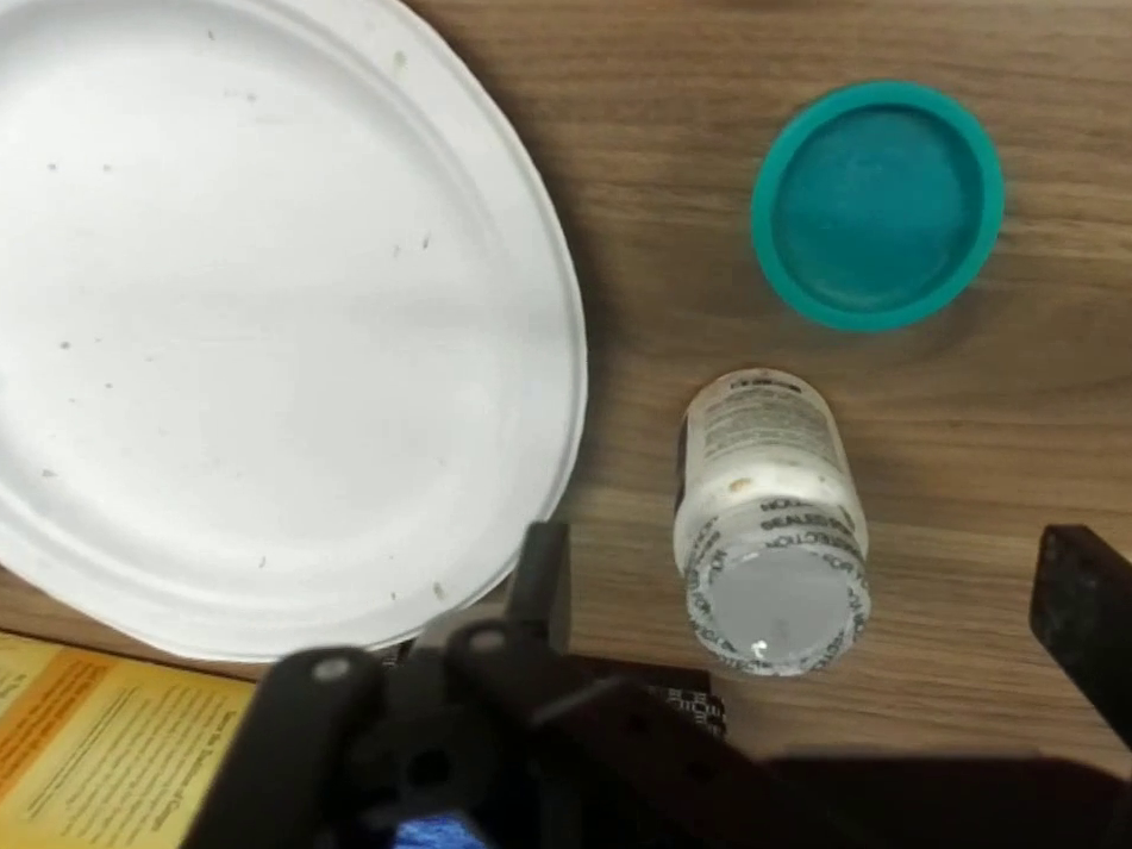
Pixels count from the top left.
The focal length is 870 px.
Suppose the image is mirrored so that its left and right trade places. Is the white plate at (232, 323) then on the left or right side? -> right
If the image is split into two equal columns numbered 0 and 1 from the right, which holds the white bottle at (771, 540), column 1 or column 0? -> column 0
